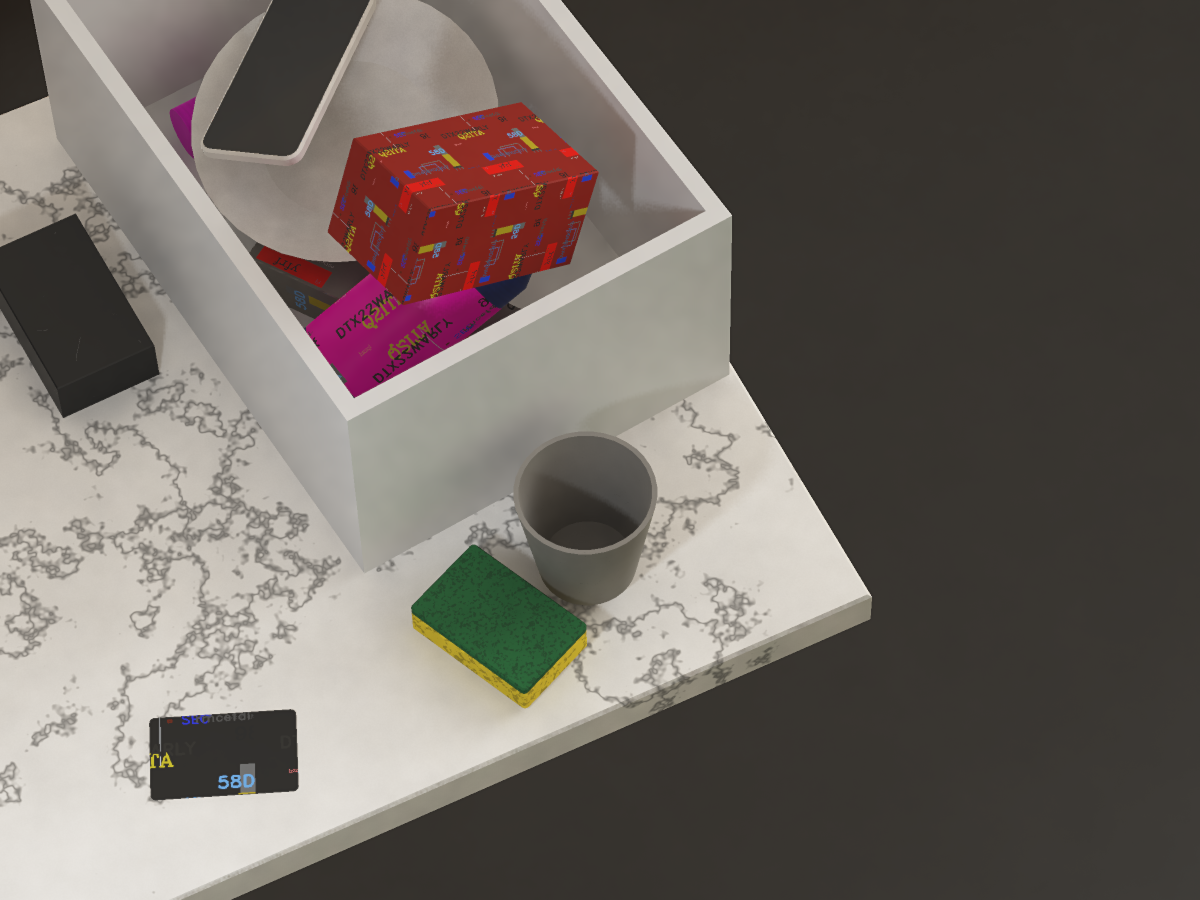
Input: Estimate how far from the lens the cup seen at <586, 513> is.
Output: ~9.1 ft
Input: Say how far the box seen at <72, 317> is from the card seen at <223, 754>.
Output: ~1.0 ft
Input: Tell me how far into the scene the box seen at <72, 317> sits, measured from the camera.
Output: ~9.3 ft
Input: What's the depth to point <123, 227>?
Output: ~9.5 ft
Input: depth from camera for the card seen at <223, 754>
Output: ~8.9 ft
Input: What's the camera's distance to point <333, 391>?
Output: ~8.6 ft
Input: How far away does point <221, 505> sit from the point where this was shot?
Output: ~9.2 ft
